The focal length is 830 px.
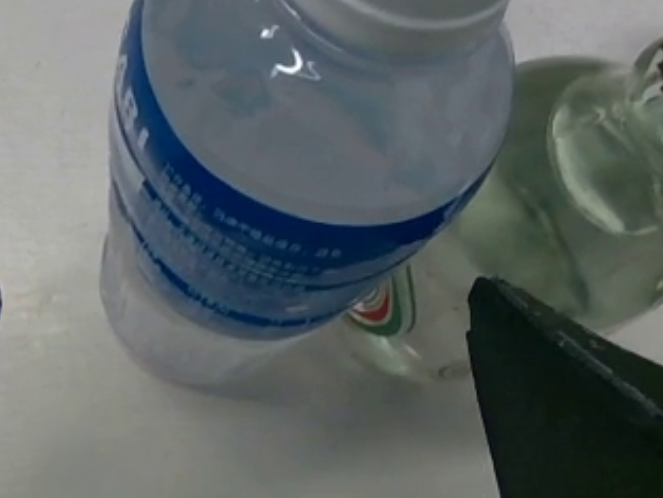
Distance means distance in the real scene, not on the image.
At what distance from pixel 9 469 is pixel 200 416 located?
59mm

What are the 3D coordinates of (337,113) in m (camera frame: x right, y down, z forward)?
(0.001, -0.017, 0.105)

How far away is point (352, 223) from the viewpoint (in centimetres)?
11.5

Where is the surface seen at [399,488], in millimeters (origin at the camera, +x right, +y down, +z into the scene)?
(21, 76, 272)

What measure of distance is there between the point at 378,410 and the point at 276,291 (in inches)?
5.89

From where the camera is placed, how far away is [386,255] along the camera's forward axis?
4.93 inches

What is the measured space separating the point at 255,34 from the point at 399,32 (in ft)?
0.07

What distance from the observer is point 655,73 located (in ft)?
0.46

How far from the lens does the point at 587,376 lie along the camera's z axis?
3.97 inches

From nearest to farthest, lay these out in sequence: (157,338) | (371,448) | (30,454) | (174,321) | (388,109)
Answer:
1. (388,109)
2. (174,321)
3. (157,338)
4. (30,454)
5. (371,448)

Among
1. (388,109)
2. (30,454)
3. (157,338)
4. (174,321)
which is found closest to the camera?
(388,109)

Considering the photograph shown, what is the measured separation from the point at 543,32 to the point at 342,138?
25.4cm

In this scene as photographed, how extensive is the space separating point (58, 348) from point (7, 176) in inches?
2.33

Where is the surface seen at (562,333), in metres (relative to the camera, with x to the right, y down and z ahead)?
(0.031, 0.011, 0.116)

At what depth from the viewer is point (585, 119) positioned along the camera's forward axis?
0.16m

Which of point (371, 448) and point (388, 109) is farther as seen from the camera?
point (371, 448)

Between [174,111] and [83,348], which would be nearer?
[174,111]

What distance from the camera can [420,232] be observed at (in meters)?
0.12

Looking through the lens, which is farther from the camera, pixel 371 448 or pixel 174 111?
pixel 371 448

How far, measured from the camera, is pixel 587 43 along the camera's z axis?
1.117 feet

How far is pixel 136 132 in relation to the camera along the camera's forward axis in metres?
0.12

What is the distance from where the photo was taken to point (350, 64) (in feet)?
0.32
